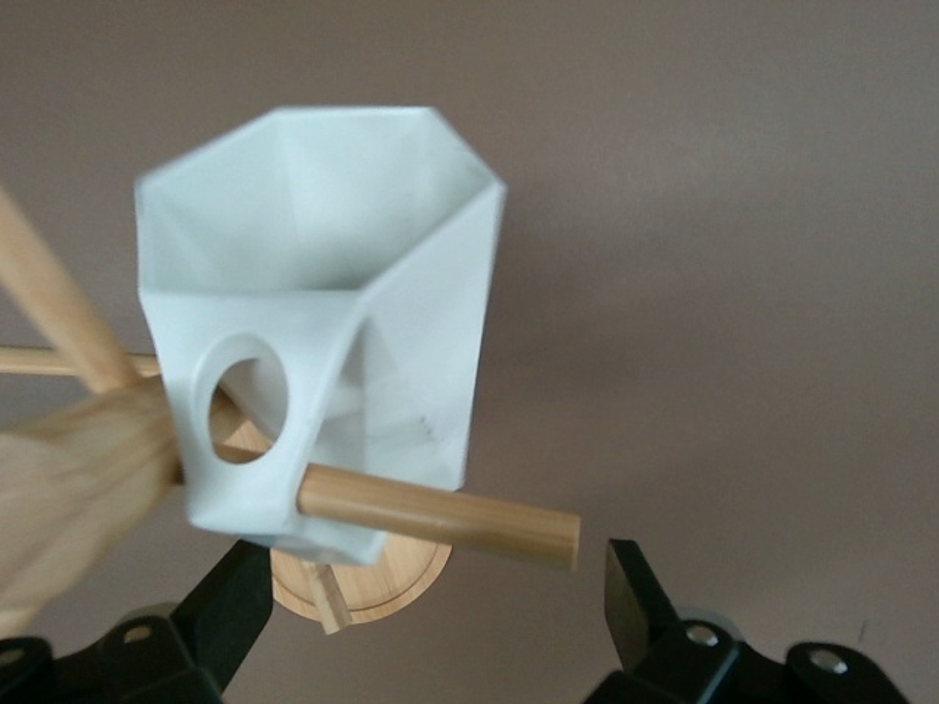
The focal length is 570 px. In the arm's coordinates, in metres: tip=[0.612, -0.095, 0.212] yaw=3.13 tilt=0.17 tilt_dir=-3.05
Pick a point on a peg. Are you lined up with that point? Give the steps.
Peg: pixel (440, 514)
Going straight down, the gripper lands at: (404, 430)
Error right in the picture ≈ -0.004 m
Error up in the picture ≈ 0.039 m (measured in the arm's xy plane; from this camera angle, the point appears below the landing spot)
Picture right, in the arm's axes = (cos(yaw), sin(yaw)) = (cos(3.13), sin(3.13)) = (-1.000, 0.012)
Picture up, in the arm's axes = (-sin(yaw), cos(yaw)) = (-0.012, -1.000)
Move = error right × picture right + error up × picture up = -0.004 × (-1.000, 0.012) + 0.039 × (-0.012, -1.000) = (0.004, -0.039) m
Goal = tip + move = (0.612, -0.095) + (0.004, -0.039) = (0.616, -0.134) m
Length of the move = √(0.004² + (-0.039)²) = 0.039 m
Lined up (within 0.02 m)? 0.039 ≥ 0.02, so no
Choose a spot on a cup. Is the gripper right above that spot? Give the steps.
Cup: pixel (330, 280)
Going straight down, the gripper lands at: (404, 430)
Error right in the picture ≈ -0.031 m
Error up in the picture ≈ 0.087 m
Picture right, in the arm's axes = (cos(yaw), sin(yaw)) = (cos(3.13), sin(3.13)) = (-1.000, 0.012)
Picture up, in the arm's axes = (-sin(yaw), cos(yaw)) = (-0.012, -1.000)
Move = error right × picture right + error up × picture up = -0.031 × (-1.000, 0.012) + 0.087 × (-0.012, -1.000) = (0.030, -0.087) m
Goal = tip + move = (0.612, -0.095) + (0.030, -0.087) = (0.642, -0.182) m
Length of the move = √(0.030² + (-0.087)²) = 0.092 m
Lined up (within 0.02 m)? 0.092 ≥ 0.02, so no
